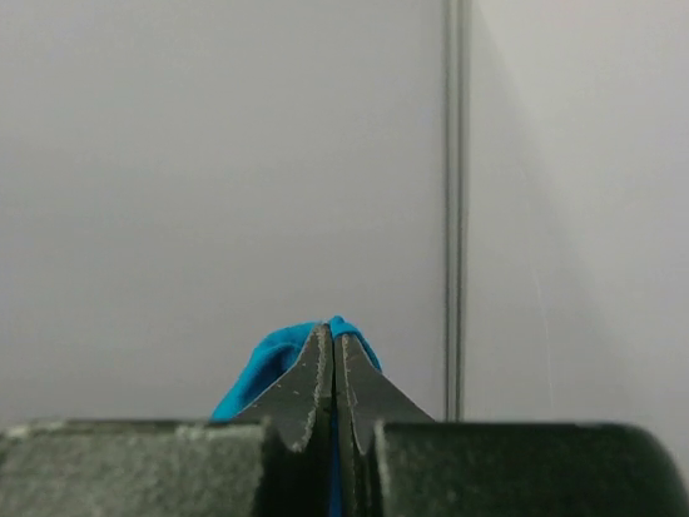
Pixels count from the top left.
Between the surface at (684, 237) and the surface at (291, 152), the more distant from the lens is the surface at (291, 152).
